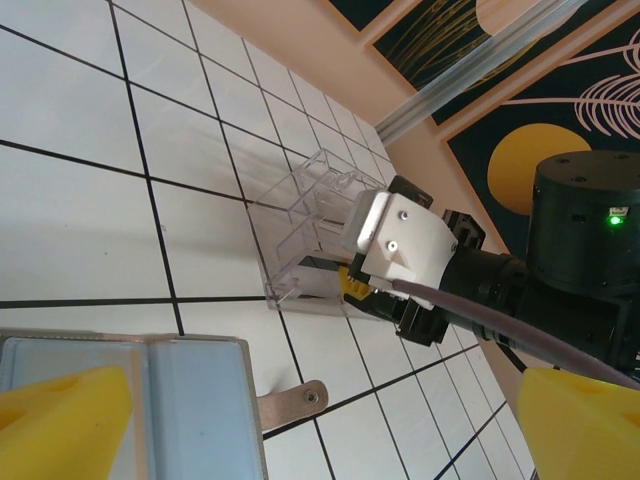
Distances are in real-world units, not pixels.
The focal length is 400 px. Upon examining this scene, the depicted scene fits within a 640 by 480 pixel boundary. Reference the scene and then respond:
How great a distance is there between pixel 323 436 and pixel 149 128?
0.928 feet

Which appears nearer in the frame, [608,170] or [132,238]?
[608,170]

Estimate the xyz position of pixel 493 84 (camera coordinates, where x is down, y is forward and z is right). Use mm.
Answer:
(-324, 807, 360)

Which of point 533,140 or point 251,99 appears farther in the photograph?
point 533,140

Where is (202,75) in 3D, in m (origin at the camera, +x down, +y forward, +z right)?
(-0.181, 0.427, -0.125)

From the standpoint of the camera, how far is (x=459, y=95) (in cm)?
84.6

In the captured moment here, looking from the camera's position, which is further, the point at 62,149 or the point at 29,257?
the point at 62,149

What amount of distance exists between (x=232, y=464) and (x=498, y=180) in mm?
732

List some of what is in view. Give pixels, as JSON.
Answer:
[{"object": "grey cable", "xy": [500, 325]}]

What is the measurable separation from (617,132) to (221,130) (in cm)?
67.5

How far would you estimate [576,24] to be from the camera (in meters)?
0.73

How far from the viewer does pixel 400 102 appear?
2.859 feet

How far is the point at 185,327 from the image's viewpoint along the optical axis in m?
0.26

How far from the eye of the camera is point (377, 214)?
238 mm

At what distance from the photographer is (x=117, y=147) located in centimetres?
28.8

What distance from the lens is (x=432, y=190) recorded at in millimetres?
857

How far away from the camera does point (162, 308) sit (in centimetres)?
25.2
